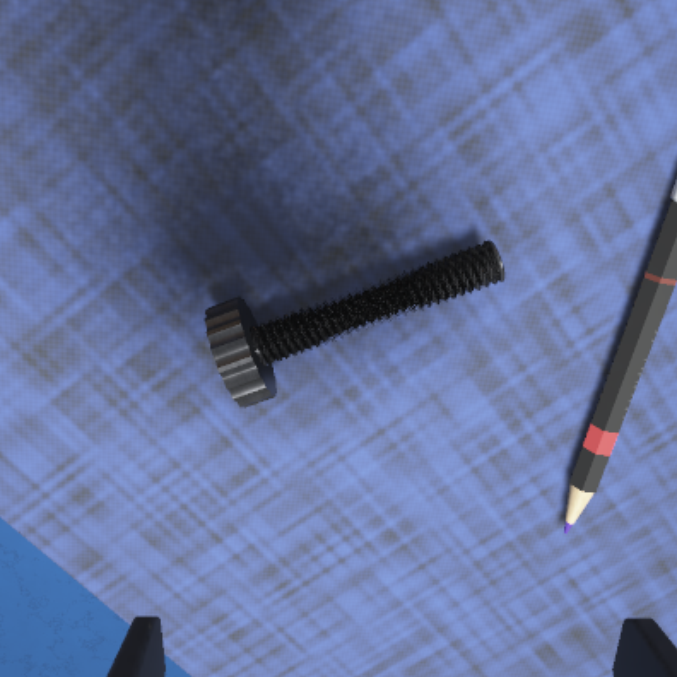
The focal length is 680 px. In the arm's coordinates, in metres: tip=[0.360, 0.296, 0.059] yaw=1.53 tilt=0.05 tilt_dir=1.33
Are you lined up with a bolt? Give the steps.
Bolt: pixel (288, 335)
Where the gripper would land: (328, 336)
Error right in the image ≈ -0.010 m
Error up in the image ≈ 0.001 m
Image right, in the arm's axes = (cos(yaw), sin(yaw)) = (cos(1.53), sin(1.53)) = (0.041, 0.999)
Image up, in the arm's axes = (-sin(yaw), cos(yaw)) = (-0.999, 0.041)
Move = error right × image right + error up × image up = -0.010 × (0.041, 0.999) + 0.001 × (-0.999, 0.041) = (-0.001, -0.010) m
Target = tip + move = (0.360, 0.296) + (-0.001, -0.010) = (0.359, 0.286) m
Length of the move = √((-0.001)² + (-0.010)²) = 0.010 m
Lined up (within 0.02 m)? 0.010 < 0.02, so yes
